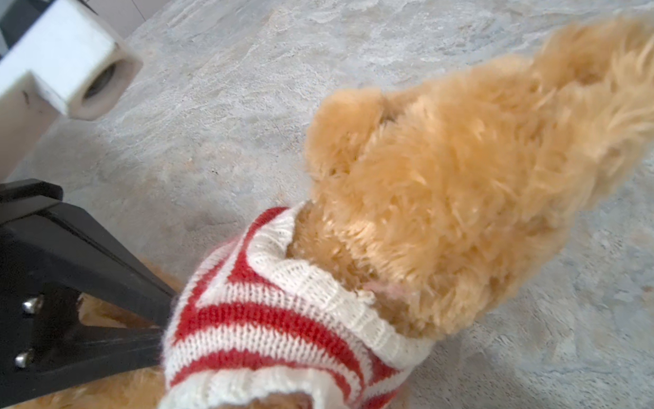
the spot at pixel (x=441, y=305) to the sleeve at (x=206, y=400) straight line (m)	0.07
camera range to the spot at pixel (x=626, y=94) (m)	0.10
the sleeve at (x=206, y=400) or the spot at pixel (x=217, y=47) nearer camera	sleeve at (x=206, y=400)
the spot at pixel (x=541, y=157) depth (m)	0.10
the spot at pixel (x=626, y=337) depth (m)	0.19
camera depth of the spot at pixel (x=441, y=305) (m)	0.11
